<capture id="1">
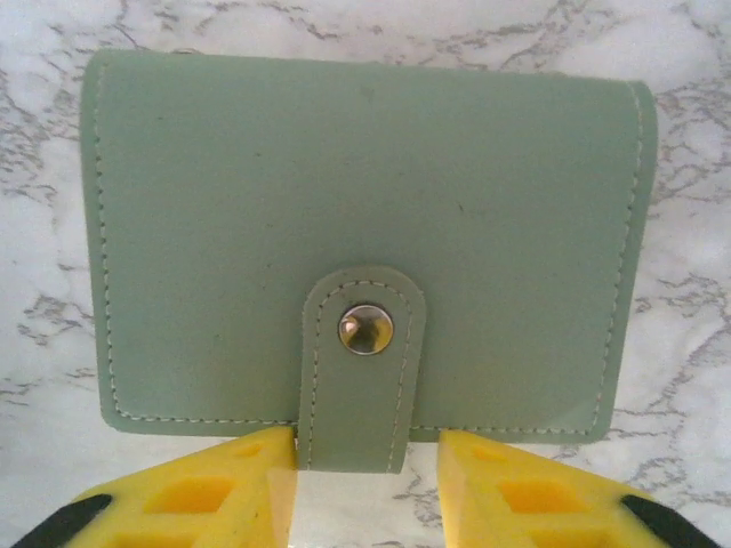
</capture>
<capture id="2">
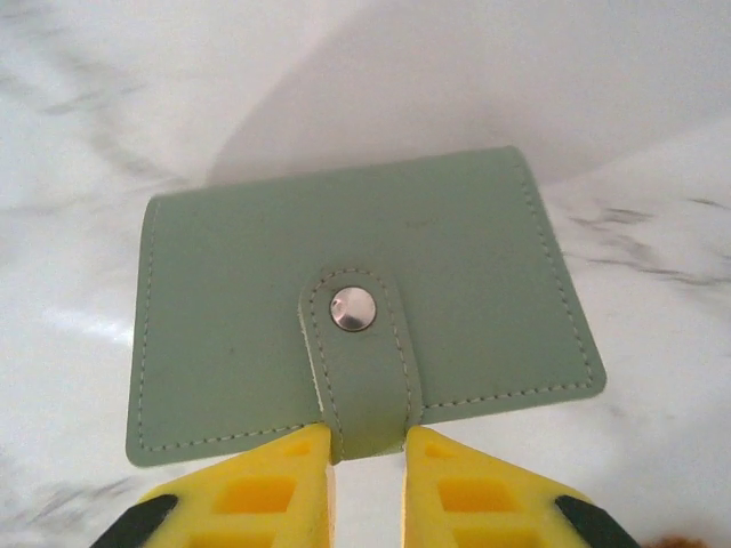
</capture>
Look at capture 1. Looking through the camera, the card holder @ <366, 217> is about 8 centimeters away.
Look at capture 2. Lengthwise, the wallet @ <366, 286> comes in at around 10 centimeters.
